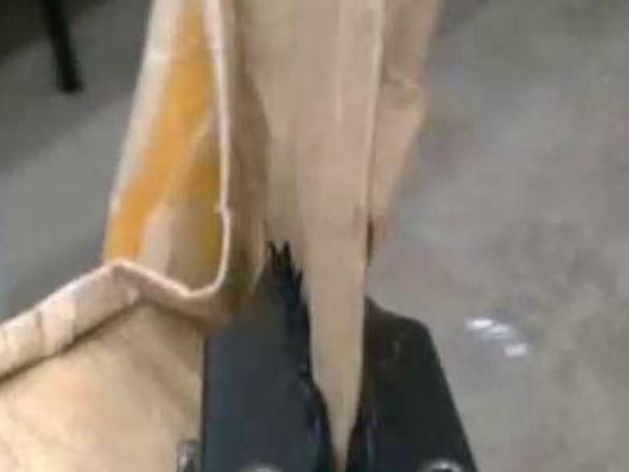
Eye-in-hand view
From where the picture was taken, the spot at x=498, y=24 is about 941 millimetres away.
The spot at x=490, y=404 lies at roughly 616 millimetres from the camera.
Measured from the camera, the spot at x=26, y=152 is 789 millimetres away.
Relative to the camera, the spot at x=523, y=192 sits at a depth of 768 millimetres.
